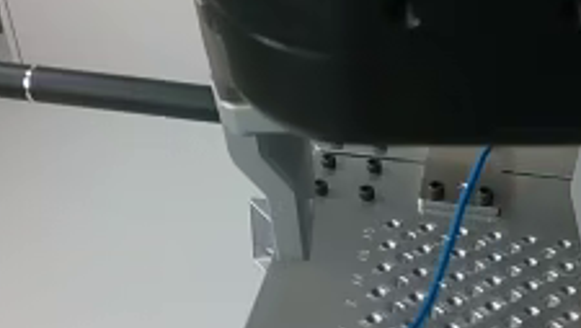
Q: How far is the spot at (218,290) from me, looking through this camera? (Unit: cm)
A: 150.9 cm
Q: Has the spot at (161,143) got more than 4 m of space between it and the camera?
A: No
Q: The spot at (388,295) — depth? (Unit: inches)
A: 16.0 in
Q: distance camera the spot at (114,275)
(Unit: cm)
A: 156.3 cm
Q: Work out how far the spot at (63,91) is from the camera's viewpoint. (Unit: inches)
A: 26.5 in
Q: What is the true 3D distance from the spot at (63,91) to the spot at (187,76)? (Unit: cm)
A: 129.4 cm
